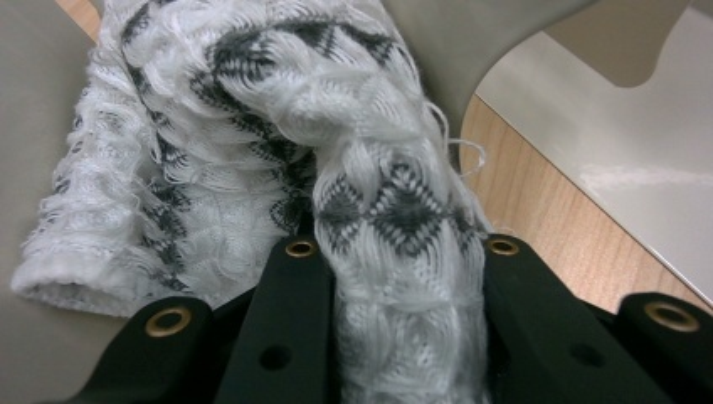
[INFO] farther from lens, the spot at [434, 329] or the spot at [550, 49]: The spot at [550, 49]
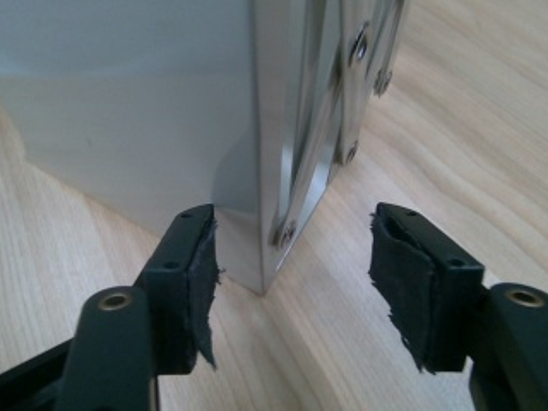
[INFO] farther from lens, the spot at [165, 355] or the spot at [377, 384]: The spot at [377, 384]
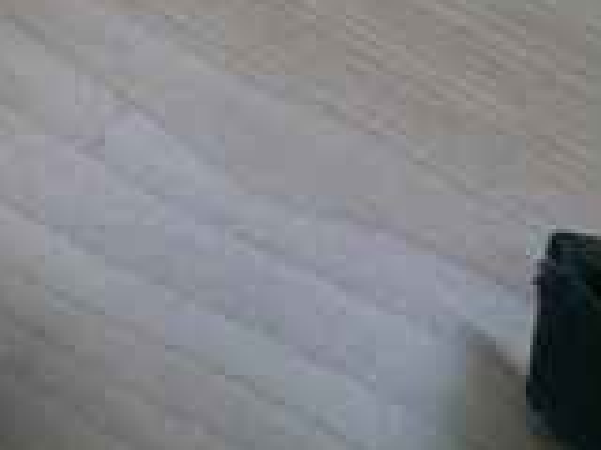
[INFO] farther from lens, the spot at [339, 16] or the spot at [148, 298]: The spot at [339, 16]
